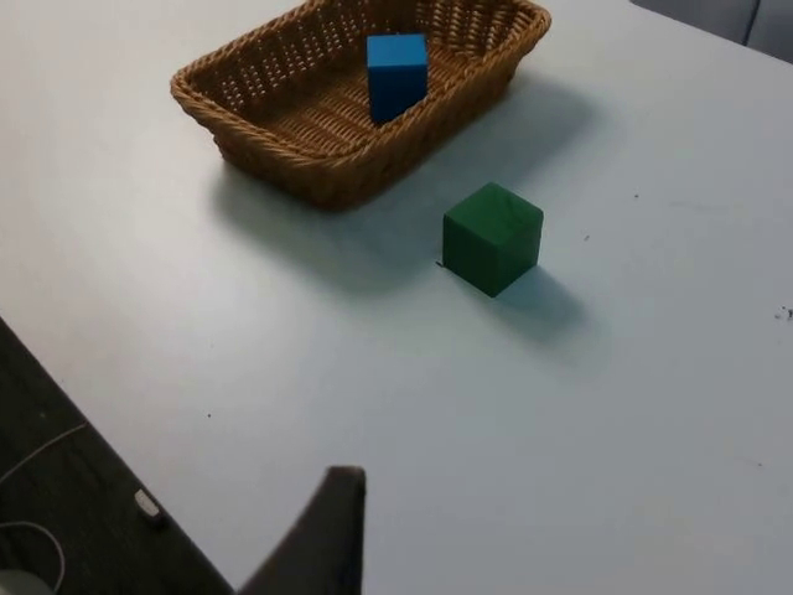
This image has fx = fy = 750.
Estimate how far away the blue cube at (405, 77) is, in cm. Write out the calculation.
True size ≈ 4.8 cm
Edge pixels: (368, 79), (426, 76)
Apparent size = √((426 − 368)² + (79 − 76)²) = 58 px
Depth = focal length × true size / apparent size = 750 × 4.8 / 58 = 62.1 cm
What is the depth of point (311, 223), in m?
0.59
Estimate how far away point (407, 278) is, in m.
0.55
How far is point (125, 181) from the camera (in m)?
0.63
